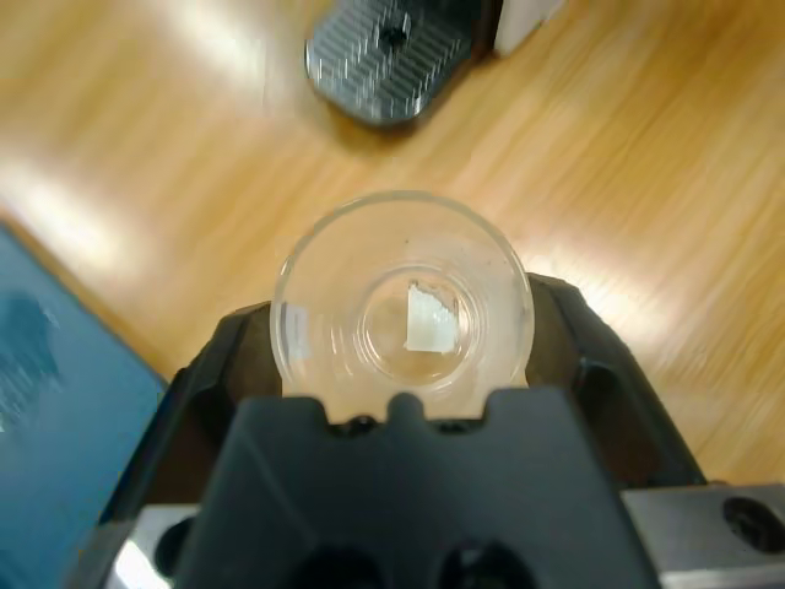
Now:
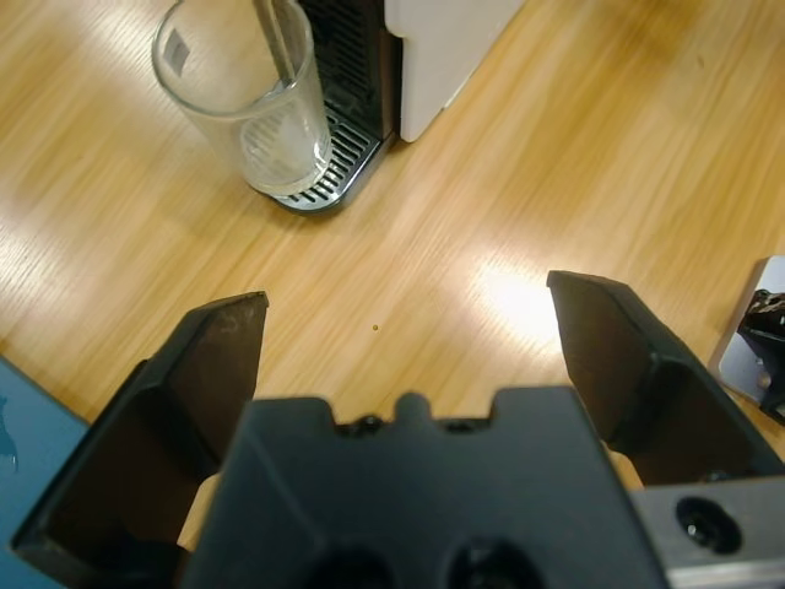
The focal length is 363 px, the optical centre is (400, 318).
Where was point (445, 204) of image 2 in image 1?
[540, 129]
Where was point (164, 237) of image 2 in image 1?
[225, 158]
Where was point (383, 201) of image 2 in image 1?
[465, 125]
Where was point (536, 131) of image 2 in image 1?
[654, 50]
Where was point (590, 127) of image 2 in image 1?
[718, 49]
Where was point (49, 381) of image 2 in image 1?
[99, 302]
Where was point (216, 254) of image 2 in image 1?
[277, 178]
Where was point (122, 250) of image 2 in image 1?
[181, 171]
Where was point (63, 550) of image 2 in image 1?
on the gripper
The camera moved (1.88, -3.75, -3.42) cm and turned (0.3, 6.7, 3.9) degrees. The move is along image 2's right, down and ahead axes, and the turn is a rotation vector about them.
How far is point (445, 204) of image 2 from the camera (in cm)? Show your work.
In image 1: (540, 129)
Lens distortion: small
Corrected for the turn = (540, 129) rotated by (-0.3, -6.7, -3.9) degrees = (480, 131)
Shift in y = 131 - 204 = -73 px
Pixels from centre = 131 - 318 = -187 px
Depth = (focal length * move down - pixels from centre * move ahead) / shift = (363 * (-3.75) - (-187) * (-3.42)) / (-73) = (-1361.25 - 639.54) / (-73) = -2000.79 / (-73) = 27.4 cm
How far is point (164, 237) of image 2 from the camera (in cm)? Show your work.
In image 1: (225, 158)
Lens distortion: small
Corrected for the turn = (225, 158) rotated by (-0.3, -6.7, -3.9) degrees = (158, 164)
Shift in y = 164 - 237 = -73 px
Pixels from centre = 164 - 318 = -154 px
Depth = (focal length * move down - pixels from centre * move ahead) / shift = (363 * (-3.75) - (-154) * (-3.42)) / (-73) = (-1361.25 - 526.68) / (-73) = -1887.93 / (-73) = 25.9 cm
